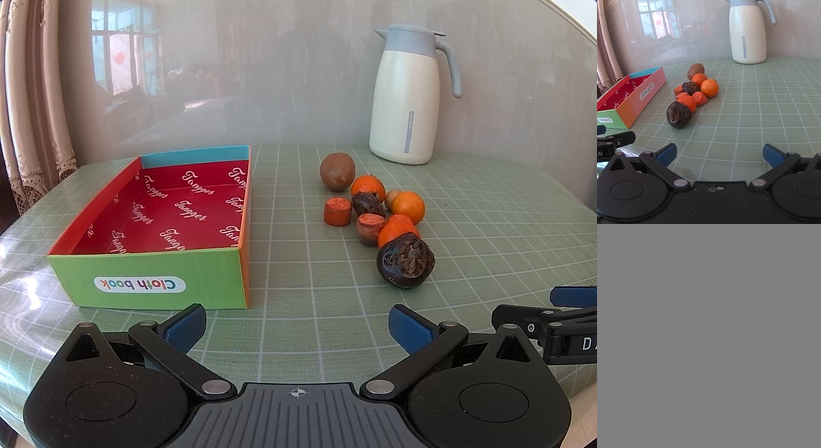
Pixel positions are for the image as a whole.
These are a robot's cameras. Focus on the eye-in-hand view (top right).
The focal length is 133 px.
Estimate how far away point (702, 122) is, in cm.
22.5
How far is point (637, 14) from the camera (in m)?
0.439
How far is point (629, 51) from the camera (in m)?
0.583
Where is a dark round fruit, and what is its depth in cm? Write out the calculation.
Position in the image: (678, 115)
Opposite edges: (668, 106), (687, 123)
Span in the image = sqrt((687 - 668)**2 + (123 - 106)**2) = 25 px
Actual span ~ 4.1 cm
Distance from the camera = focal length * actual span / span in the image = 133 * 4.1 / 25 = 21.8 cm
